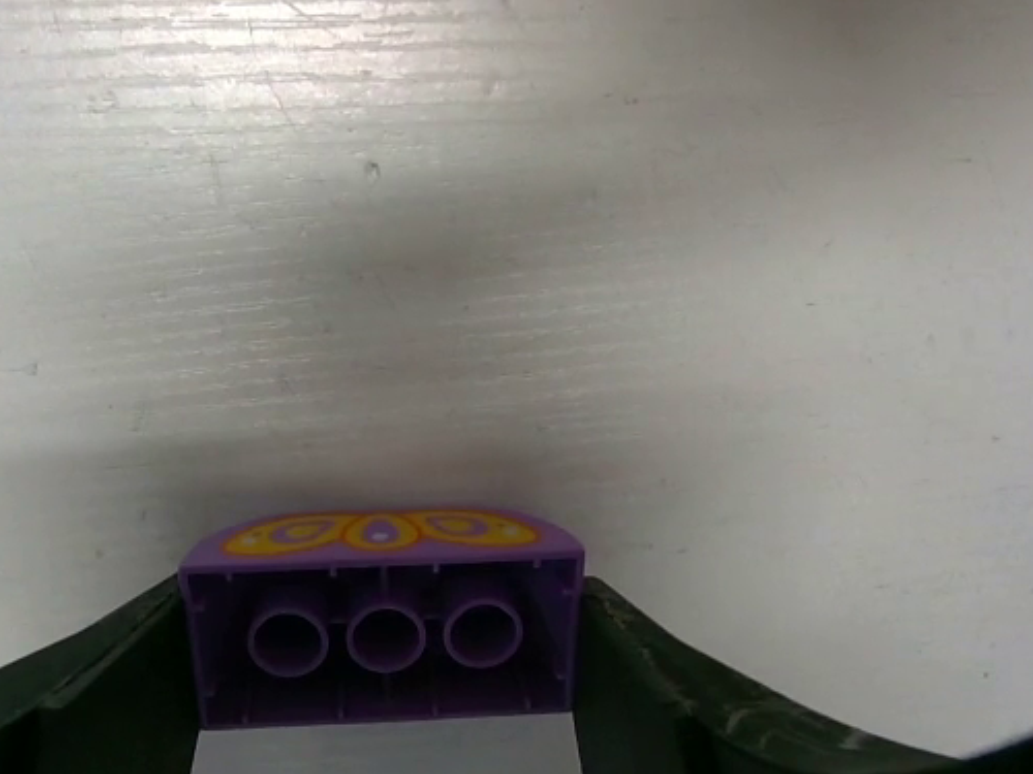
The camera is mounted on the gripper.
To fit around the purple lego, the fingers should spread 0.04 m.
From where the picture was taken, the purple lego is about 0.13 m away.
